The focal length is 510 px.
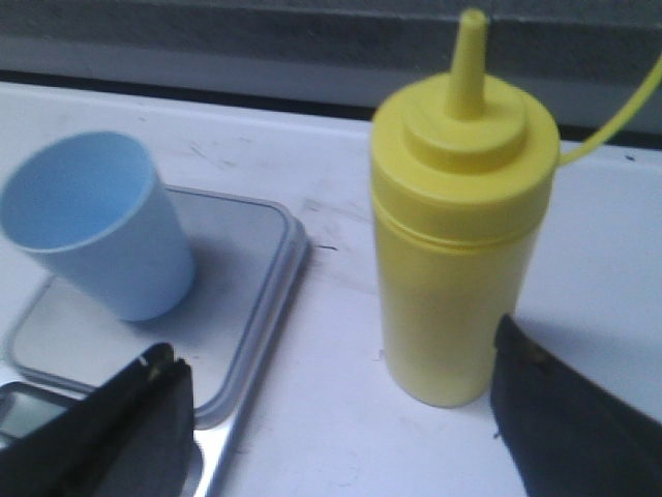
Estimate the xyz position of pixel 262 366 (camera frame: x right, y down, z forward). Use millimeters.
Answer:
(-39, 76, 301)

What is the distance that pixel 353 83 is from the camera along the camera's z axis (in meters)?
0.398

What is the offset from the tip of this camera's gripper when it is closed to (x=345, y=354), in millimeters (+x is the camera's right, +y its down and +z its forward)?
(8, 37, 183)

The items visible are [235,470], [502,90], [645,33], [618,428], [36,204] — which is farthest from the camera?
[645,33]

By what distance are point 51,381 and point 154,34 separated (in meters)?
0.276

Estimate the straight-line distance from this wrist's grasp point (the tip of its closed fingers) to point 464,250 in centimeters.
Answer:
6.9

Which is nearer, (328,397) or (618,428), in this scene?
(618,428)

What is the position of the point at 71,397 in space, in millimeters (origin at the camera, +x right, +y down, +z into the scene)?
(-139, 87, 280)

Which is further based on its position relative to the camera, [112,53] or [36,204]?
[112,53]

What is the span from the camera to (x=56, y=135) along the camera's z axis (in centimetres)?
46.1

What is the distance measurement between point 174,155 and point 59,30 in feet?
0.495

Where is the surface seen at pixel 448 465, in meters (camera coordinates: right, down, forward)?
(0.060, 0.114, 0.257)

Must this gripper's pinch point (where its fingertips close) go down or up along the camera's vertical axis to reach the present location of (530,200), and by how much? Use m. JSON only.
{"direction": "up", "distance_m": 0.043}

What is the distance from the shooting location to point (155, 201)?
0.760 ft

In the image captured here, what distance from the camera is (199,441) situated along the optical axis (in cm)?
25.9

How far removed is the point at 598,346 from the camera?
11.27 inches

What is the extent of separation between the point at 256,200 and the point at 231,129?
13.3 cm

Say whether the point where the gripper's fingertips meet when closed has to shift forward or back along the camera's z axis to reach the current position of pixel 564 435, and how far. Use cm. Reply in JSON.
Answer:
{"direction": "back", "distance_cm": 3.3}

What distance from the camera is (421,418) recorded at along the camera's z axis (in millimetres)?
272

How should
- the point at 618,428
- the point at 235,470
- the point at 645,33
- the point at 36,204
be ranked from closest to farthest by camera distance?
the point at 618,428 < the point at 36,204 < the point at 235,470 < the point at 645,33

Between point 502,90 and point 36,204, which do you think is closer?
point 502,90

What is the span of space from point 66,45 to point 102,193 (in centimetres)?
26.7

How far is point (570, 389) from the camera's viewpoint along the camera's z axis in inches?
3.39

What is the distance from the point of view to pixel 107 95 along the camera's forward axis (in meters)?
0.488

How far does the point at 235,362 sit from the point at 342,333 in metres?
0.071

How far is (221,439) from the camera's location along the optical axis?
25.9 centimetres
